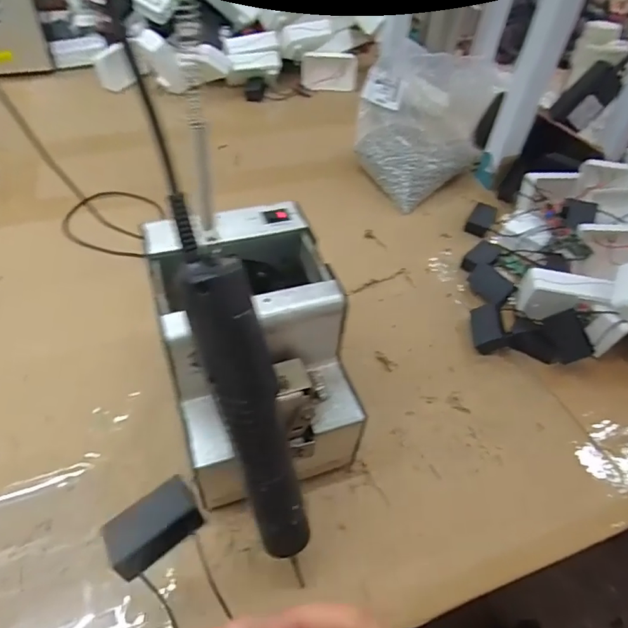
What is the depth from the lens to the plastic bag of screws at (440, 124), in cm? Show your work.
Opposite edges: (464, 55), (402, 213)
Real span parallel to the image plane ≈ 22.7 cm
Span in pixels = √((464 − 402)² + (213 − 55)²) = 170 px
Focal length ≈ 490 px
Depth = focal length × real span ÷ span in pixels = 490 × 22.7 ÷ 170 = 65.4 cm
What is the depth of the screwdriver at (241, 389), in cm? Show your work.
Opposite edges: (181, 196), (288, 557)
Real span parallel to the image plane ≈ 22.5 cm
Span in pixels = √((288 − 181)² + (557 − 196)²) = 377 px
Depth = focal length × real span ÷ span in pixels = 490 × 22.5 ÷ 377 = 29.2 cm
